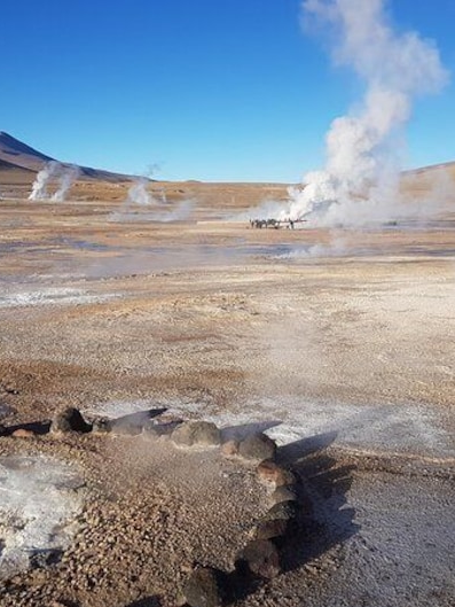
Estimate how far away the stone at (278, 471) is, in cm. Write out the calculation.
Edges: (257, 465), (294, 483)
Actual span ≈ 34.7 cm
Apparent span = √((294 - 257)² + (483 - 465)²) = 41 px
Focal length ≈ 730 px
Distance = focal length · actual span / apparent span = 730 · 34.7 / 41 = 617.8 cm
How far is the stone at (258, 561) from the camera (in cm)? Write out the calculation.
Edges: (236, 558), (281, 559)
Actual span ≈ 29.7 cm
Apparent span = √((281 - 236)² + (559 - 558)²) = 45 px
Distance = focal length · actual span / apparent span = 730 · 29.7 / 45 = 481.8 cm
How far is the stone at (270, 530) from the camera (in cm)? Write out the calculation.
Edges: (253, 530), (288, 528)
Actual span ≈ 24.9 cm
Apparent span = √((288 - 253)² + (530 - 528)²) = 35 px
Distance = focal length · actual span / apparent span = 730 · 24.9 / 35 = 519.3 cm
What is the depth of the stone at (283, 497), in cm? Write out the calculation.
Edges: (268, 499), (297, 494)
Actual span ≈ 23.1 cm
Apparent span = √((297 - 268)² + (499 - 494)²) = 29 px
Distance = focal length · actual span / apparent span = 730 · 23.1 / 29 = 581.5 cm
